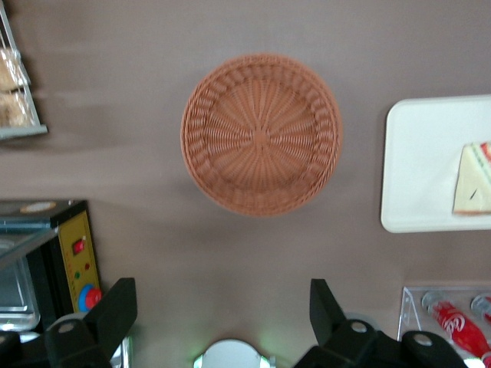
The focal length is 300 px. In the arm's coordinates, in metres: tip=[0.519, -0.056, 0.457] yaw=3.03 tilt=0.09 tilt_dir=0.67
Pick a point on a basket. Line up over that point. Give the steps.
Basket: at (261, 129)
Going straight down, the gripper lands at: (253, 164)
Gap right in the image: about 0.017 m
Gap up in the image: about 0.067 m
Image right, in the arm's axes = (cos(yaw), sin(yaw)) = (cos(3.03), sin(3.03)) = (-0.994, 0.111)
Image up, in the arm's axes = (-sin(yaw), cos(yaw)) = (-0.111, -0.994)
Move = gap right * image right + gap up * image up = 0.017 * (-0.994, 0.111) + 0.067 * (-0.111, -0.994) = (-0.024, -0.065) m
Goal = tip + move = (0.519, -0.056) + (-0.024, -0.065) = (0.495, -0.121) m
Distance to move = sqrt((-0.024)^2 + (-0.065)^2) = 0.069 m
Already lined up (within 0.02 m)? 0.069 >= 0.02, so no
